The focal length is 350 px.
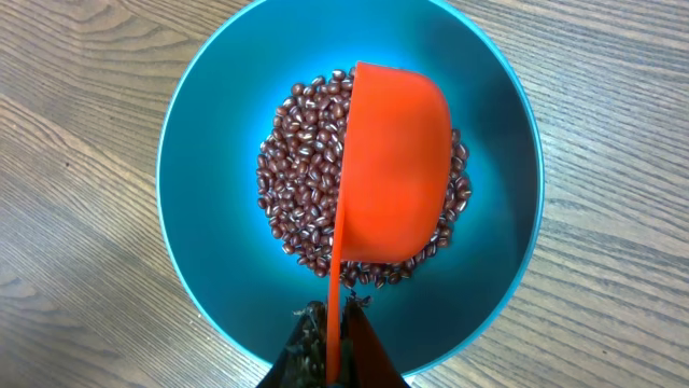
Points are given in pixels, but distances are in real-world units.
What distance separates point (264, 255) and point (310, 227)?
0.032m

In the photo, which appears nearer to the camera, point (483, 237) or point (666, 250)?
point (483, 237)

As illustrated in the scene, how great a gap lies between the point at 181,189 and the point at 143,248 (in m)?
0.163

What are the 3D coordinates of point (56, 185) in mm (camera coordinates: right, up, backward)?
(-272, 6, -330)

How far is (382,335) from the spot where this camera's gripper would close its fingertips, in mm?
78

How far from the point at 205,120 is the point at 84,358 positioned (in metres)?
0.298

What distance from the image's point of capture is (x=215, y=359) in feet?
0.929

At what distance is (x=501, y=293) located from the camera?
125 millimetres

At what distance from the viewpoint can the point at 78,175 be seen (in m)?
0.322

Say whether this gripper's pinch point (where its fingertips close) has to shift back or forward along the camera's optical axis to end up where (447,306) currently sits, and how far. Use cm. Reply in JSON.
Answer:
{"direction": "forward", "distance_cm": 6.3}

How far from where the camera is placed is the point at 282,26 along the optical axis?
0.162 metres

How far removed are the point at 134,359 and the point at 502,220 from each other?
32.9cm

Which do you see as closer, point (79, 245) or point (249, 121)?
point (249, 121)

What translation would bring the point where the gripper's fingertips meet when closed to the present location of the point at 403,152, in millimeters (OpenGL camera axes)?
(17, 46, -3)

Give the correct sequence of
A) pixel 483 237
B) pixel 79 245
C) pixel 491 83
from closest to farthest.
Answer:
pixel 491 83, pixel 483 237, pixel 79 245

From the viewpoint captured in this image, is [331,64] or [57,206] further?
[57,206]

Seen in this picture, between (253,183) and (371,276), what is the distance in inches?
3.52

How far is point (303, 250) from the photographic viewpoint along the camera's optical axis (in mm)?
208

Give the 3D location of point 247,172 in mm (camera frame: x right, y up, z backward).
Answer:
(-57, 11, -210)

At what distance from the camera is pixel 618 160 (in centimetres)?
19.8

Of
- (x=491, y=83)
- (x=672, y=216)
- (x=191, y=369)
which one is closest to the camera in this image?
(x=491, y=83)

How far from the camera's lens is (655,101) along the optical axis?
193 millimetres

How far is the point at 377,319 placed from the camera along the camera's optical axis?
177 mm

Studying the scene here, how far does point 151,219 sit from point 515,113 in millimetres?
289

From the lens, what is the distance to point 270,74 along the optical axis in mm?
189

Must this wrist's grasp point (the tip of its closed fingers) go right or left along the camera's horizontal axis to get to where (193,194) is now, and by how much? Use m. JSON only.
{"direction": "left", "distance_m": 0.077}

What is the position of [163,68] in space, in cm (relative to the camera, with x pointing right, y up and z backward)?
(-14.9, 10.3, -29.0)
